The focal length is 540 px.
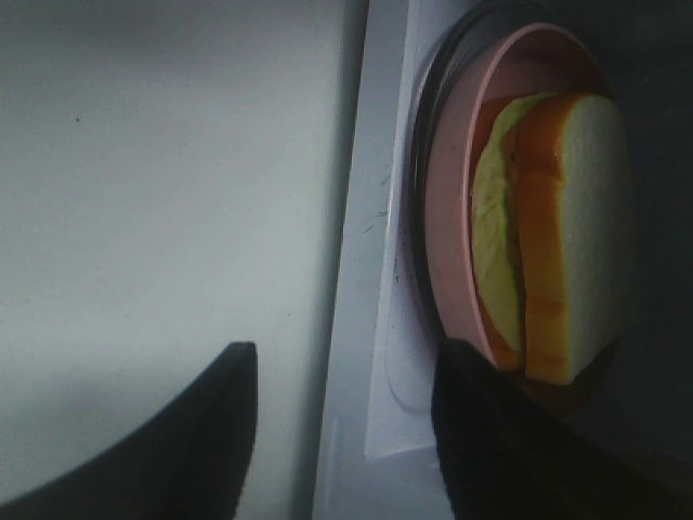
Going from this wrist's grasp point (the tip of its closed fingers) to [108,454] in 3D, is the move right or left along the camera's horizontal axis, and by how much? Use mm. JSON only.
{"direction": "left", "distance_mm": 33}

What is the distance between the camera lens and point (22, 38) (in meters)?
0.191

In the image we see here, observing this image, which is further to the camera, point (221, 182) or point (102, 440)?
point (221, 182)

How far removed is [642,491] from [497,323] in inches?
7.99

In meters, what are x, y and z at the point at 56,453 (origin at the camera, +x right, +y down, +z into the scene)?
(-0.106, 0.078, 0.200)

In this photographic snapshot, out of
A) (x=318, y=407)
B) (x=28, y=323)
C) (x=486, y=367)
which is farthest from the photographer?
(x=318, y=407)

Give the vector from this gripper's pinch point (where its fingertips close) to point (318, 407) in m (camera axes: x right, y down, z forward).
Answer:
(-0.015, 0.059, 0.171)

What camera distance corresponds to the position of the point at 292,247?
273 mm

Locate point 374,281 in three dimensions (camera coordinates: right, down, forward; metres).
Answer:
(0.012, 0.019, 0.245)

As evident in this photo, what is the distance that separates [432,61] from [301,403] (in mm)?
184

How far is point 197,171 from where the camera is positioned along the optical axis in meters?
0.238

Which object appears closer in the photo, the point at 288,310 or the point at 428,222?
the point at 428,222

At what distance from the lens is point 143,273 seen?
222mm

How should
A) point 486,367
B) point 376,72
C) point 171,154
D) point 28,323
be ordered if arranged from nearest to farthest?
point 486,367
point 28,323
point 171,154
point 376,72

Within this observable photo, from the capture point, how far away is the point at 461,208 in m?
0.230

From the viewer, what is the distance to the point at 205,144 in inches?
9.45

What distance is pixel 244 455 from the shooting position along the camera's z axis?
4.22 inches

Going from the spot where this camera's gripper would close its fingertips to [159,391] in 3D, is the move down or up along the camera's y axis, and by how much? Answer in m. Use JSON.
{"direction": "down", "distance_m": 0.032}

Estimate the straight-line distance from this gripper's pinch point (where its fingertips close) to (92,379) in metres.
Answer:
0.133

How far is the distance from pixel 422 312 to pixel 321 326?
54mm

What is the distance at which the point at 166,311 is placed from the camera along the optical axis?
0.752 ft

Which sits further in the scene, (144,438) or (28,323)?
(28,323)

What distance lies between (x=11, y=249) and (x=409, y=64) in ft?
0.590

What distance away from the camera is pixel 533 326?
0.266m

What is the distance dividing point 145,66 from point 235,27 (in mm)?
50

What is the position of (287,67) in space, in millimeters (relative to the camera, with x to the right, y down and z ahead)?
(-29, -85, 270)

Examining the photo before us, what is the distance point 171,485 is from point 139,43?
19.8cm
